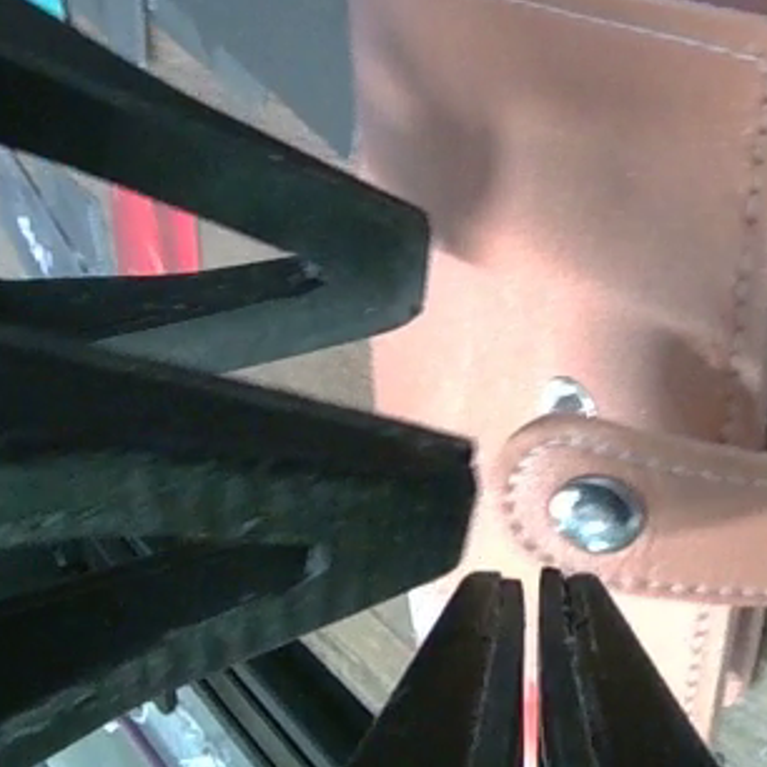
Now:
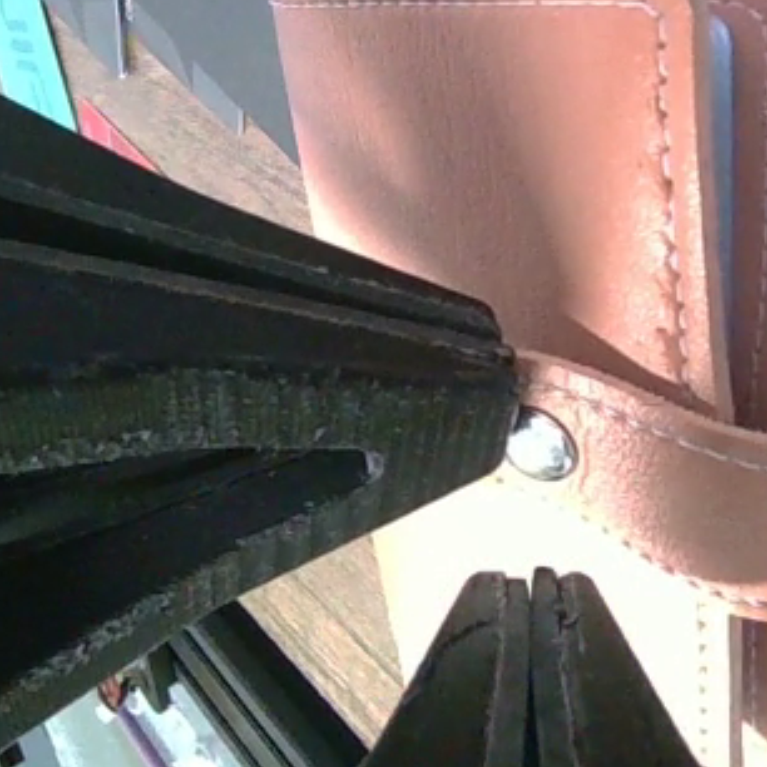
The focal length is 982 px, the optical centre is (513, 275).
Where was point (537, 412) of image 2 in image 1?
moved
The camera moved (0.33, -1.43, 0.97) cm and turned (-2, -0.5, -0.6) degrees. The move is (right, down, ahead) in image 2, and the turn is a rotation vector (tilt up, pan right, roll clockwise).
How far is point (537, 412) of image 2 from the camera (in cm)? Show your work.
In image 1: it moved, so can't triangulate
Depth ~ 10.0 cm
